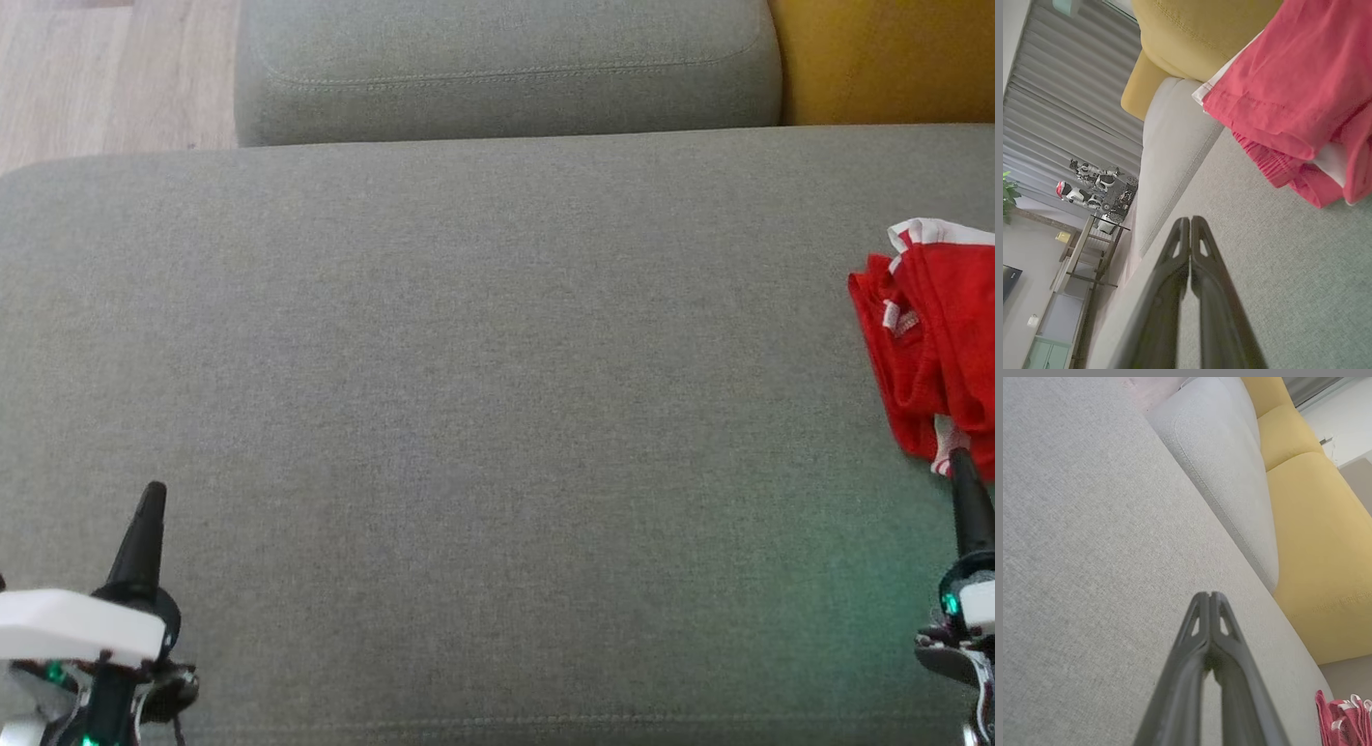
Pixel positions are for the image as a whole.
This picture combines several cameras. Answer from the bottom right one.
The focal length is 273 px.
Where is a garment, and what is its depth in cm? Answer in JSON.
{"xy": [1350, 732], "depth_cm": 46.5}
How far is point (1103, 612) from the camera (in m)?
0.191
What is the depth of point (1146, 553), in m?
0.252
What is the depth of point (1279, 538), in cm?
107.7
